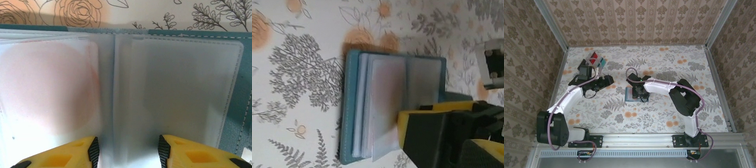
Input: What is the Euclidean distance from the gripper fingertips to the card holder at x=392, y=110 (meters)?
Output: 0.190 m
